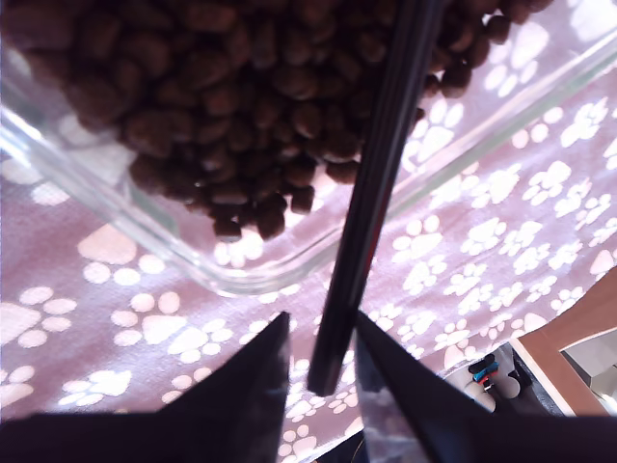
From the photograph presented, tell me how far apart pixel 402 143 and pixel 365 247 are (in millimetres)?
25

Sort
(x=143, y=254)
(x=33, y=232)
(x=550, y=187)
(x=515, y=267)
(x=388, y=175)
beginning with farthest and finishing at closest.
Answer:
(x=515, y=267)
(x=550, y=187)
(x=143, y=254)
(x=33, y=232)
(x=388, y=175)

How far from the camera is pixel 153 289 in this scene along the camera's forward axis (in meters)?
0.188

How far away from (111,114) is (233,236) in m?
0.045

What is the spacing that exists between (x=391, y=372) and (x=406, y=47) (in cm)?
6.6

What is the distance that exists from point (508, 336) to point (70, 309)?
37.1cm

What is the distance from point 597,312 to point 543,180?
0.996 feet

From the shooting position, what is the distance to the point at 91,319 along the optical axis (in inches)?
7.26

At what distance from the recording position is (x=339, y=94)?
0.361 feet

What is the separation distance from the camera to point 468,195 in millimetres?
242

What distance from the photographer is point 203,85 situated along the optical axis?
0.088m

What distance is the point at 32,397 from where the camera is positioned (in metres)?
0.198

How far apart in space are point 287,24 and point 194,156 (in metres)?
0.035

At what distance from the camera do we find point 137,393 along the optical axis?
0.230 meters

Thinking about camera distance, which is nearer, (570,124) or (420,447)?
(420,447)

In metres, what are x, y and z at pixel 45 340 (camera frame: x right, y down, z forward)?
(-0.111, 0.044, 0.180)

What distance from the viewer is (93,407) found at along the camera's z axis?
0.222 meters

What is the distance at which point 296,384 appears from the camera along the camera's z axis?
11.90 inches

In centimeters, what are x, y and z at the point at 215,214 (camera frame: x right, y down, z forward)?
(-2.6, -0.5, 11.5)

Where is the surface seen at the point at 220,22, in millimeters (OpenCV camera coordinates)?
(-18, -39, 82)

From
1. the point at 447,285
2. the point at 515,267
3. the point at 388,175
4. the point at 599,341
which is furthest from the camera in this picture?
the point at 599,341

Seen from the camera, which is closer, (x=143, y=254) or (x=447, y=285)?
(x=143, y=254)

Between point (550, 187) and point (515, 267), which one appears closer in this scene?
point (550, 187)
